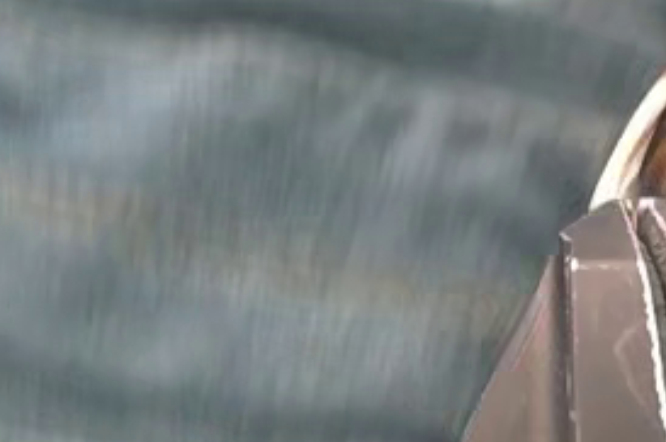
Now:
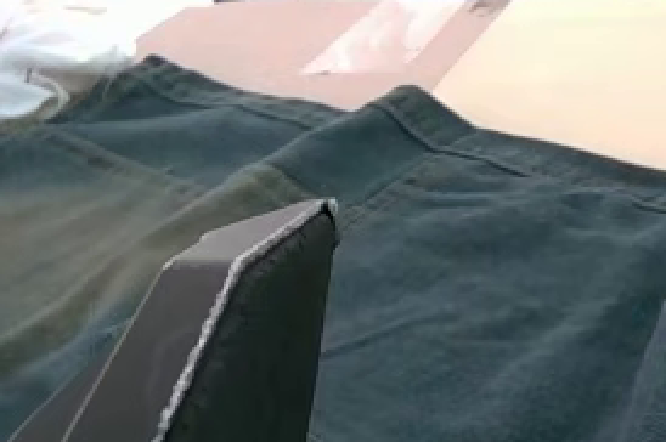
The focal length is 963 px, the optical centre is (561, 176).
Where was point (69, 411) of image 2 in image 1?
on the gripper
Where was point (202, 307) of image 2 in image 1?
on the gripper
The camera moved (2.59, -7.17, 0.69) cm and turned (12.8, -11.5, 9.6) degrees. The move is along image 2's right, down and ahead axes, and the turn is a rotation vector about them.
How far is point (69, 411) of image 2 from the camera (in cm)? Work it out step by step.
Same point in image 1: it moves with the camera, so can't triangulate
Estimated depth ~ 6.3 cm
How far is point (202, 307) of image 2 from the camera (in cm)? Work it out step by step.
Same point in image 1: it moves with the camera, so can't triangulate
Estimated depth ~ 7.1 cm
